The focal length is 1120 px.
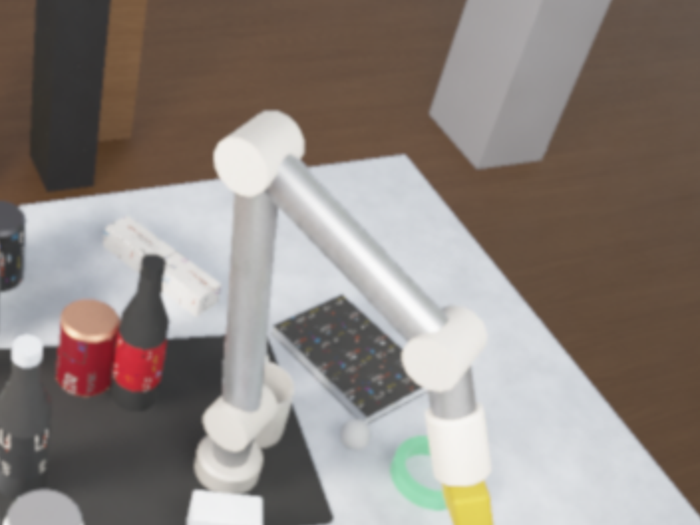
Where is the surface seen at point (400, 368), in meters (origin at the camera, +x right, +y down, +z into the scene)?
(0.069, 0.147, 1.559)

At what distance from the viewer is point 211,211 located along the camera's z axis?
5.750 ft

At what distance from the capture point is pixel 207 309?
62.29 inches

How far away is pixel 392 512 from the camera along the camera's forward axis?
1.389 meters

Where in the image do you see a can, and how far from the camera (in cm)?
[86, 347], 134.5 cm

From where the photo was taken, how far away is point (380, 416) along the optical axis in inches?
59.28

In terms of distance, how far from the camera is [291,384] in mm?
1404

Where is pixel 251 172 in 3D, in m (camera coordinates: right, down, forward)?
(-0.094, -0.085, 1.070)

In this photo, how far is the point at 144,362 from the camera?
135.2cm

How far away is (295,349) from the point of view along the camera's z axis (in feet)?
5.076

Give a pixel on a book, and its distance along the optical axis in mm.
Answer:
[350, 358], 1551 mm

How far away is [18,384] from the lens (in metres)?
1.159

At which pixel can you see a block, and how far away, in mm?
[223,522], 1244 mm

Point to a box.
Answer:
[179,271]
